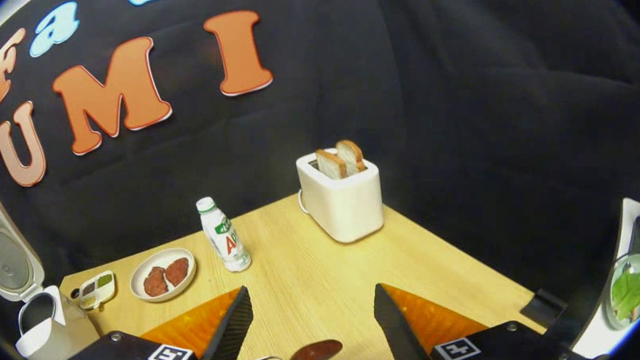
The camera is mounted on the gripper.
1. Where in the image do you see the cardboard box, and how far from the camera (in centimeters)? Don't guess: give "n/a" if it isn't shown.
n/a
2. Give me the depth of the spot at pixel x=199, y=259.
55.3 centimeters
3. Tell me the distance from the camera to the spot at pixel x=175, y=193.
68.2 centimeters
